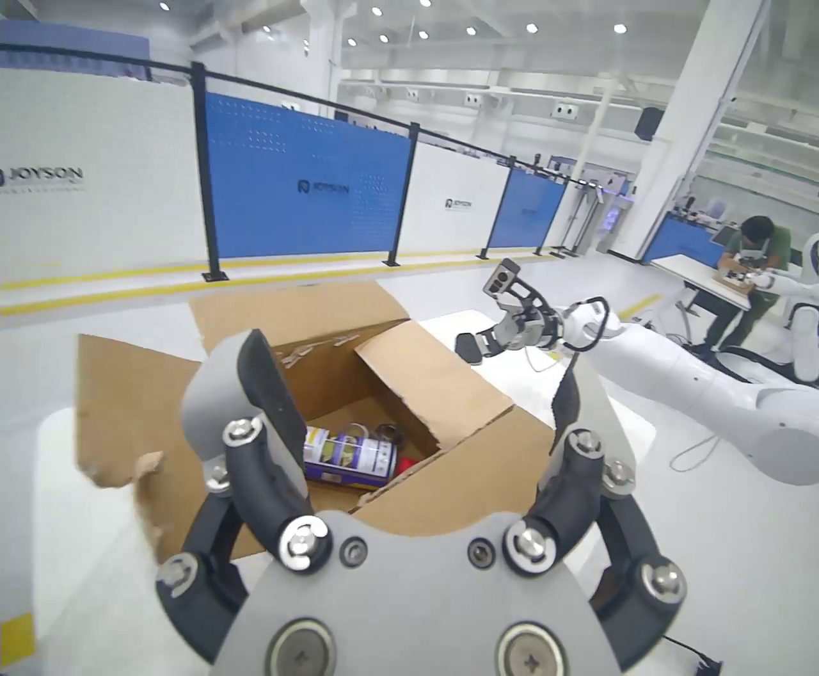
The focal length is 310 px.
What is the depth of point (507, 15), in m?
5.457
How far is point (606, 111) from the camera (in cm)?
547.7
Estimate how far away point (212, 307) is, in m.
0.402
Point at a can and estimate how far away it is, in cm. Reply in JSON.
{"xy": [349, 456], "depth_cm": 39.8}
